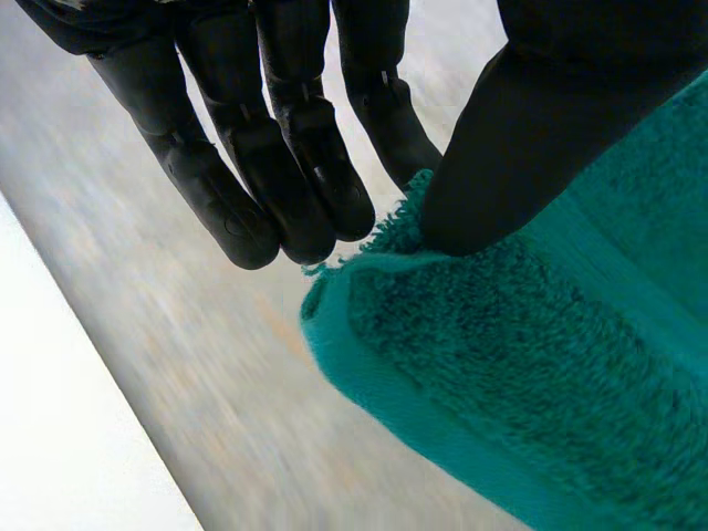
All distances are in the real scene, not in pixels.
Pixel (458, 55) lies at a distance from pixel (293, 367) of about 18.9 inches.
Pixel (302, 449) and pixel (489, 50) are 22.8 inches apart.
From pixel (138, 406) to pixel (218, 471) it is 5.4 inches.
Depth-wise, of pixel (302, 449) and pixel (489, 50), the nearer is pixel (302, 449).
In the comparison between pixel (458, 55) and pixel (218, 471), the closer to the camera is pixel (218, 471).
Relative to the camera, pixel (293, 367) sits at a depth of 20.9 inches.
